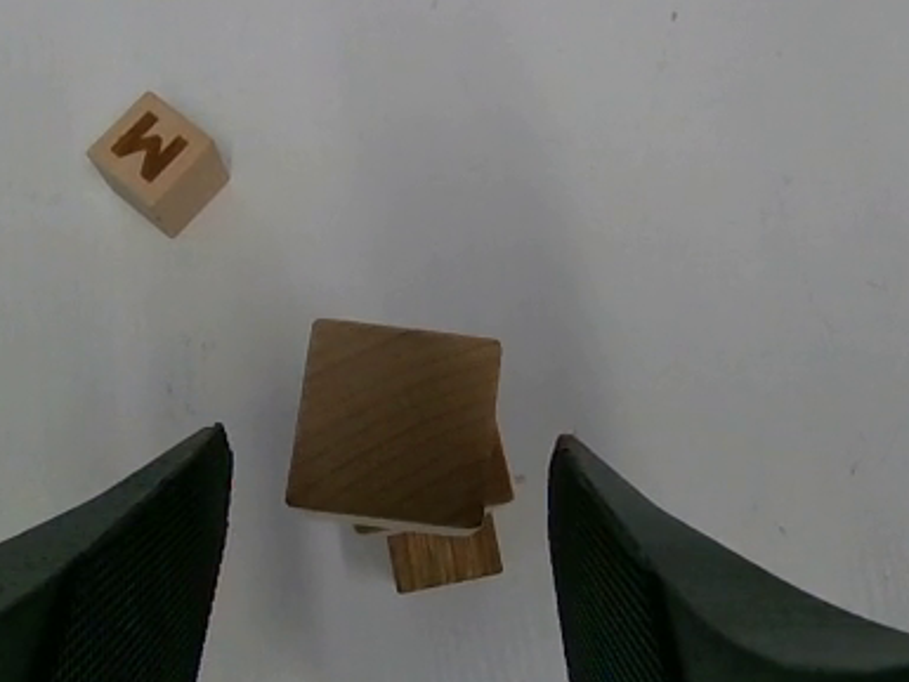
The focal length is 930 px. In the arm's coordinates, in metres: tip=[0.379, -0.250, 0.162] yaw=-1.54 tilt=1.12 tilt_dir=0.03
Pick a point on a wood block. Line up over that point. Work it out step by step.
Wood block: pixel (166, 166)
Spot straight below the gripper: (384, 452)
Error right in the picture: about -0.078 m
Error up in the picture: about 0.104 m
Picture right, in the arm's axes = (cos(yaw), sin(yaw)) = (cos(-1.54), sin(-1.54)) = (0.031, -1.000)
Picture up, in the arm's axes = (-sin(yaw), cos(yaw)) = (1.000, 0.031)
Move = error right * picture right + error up * picture up = -0.078 * (0.031, -1.000) + 0.104 * (1.000, 0.031) = (0.102, 0.081) m
Target = tip + move = (0.379, -0.250) + (0.102, 0.081) = (0.481, -0.169) m
Length of the move = sqrt(0.102^2 + 0.081^2) = 0.130 m
Lined up before moving (within 0.02 m)? 0.130 >= 0.02, so no
